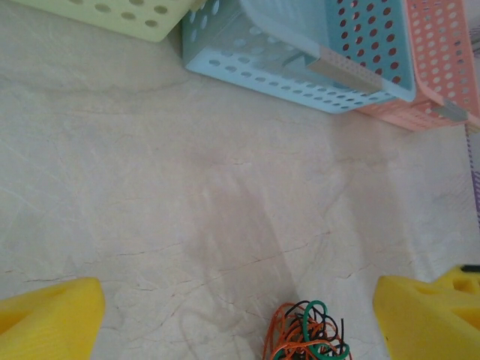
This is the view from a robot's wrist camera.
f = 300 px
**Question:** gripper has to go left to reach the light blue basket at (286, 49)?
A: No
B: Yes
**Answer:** A

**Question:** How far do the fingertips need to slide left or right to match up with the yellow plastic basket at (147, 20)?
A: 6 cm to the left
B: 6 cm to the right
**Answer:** A

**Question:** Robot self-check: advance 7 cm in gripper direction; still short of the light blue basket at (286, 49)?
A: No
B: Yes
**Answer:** B

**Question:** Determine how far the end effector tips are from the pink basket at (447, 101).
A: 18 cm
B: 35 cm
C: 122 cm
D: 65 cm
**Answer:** B

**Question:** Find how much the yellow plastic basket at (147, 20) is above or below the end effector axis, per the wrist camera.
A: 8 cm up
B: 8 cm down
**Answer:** A

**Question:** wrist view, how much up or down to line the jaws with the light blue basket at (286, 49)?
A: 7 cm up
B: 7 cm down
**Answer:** A

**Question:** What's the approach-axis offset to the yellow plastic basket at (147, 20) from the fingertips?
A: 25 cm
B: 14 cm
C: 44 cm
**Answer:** B

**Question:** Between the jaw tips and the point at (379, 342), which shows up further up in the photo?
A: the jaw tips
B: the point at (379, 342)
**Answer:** A

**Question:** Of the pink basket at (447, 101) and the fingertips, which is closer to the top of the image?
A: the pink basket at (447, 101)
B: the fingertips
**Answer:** A

